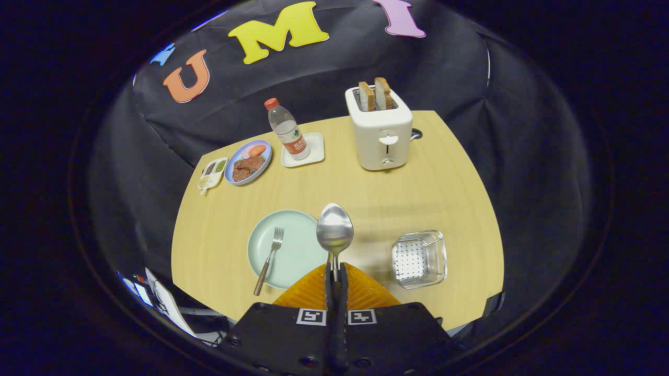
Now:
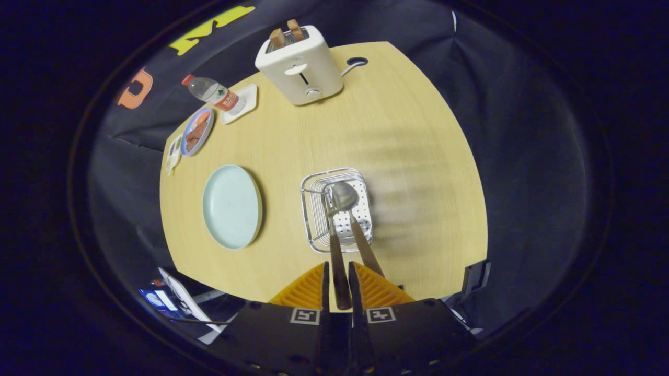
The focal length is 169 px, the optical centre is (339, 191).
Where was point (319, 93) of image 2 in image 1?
[392, 164]
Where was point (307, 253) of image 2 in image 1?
hidden
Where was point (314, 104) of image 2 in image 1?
[382, 172]
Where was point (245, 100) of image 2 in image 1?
[310, 148]
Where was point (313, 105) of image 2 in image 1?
[380, 173]
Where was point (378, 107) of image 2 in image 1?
[433, 182]
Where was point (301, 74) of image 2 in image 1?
[389, 144]
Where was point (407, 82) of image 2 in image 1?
[453, 160]
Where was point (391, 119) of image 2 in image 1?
[443, 193]
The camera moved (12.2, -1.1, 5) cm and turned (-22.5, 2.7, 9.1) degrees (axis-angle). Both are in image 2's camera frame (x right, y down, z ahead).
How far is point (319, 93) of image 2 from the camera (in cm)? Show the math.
In image 1: (392, 164)
Lens distortion: too large to triangulate
Depth by eye ≈ 27.2 cm
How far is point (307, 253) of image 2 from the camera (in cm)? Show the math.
In image 1: hidden, so can't triangulate
Depth by eye ≈ 28.6 cm
